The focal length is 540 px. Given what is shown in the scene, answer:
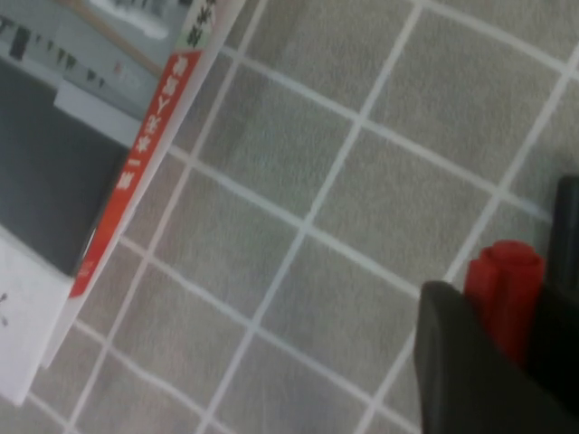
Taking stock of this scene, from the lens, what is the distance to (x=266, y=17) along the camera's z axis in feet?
0.623

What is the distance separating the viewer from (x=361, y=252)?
0.605 feet

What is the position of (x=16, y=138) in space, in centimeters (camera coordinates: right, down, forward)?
(-9.6, -3.0, 19.8)

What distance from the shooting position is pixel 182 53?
0.604ft

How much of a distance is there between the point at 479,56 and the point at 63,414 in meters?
0.206

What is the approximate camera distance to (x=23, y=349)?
0.208m

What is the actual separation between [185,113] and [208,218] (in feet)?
0.130

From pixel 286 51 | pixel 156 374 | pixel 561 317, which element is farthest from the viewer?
pixel 156 374

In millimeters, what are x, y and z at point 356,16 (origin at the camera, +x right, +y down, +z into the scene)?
(24, -68, 180)

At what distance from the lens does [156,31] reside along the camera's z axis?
18.1cm

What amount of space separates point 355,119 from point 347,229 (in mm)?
37

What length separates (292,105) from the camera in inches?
7.43

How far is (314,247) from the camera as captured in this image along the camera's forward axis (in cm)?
18.9

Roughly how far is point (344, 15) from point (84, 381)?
0.170 metres

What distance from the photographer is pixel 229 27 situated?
0.635 feet

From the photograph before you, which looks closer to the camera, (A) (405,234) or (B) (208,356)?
(A) (405,234)

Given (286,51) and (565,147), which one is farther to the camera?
(286,51)

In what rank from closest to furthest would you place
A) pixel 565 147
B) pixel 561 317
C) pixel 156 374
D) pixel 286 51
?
pixel 561 317, pixel 565 147, pixel 286 51, pixel 156 374

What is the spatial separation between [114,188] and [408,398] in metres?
0.123

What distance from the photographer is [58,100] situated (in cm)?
19.2

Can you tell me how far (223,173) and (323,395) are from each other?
8.7cm

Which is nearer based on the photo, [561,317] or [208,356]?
[561,317]

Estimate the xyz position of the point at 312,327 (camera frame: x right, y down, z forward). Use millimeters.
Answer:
(11, 37, 191)
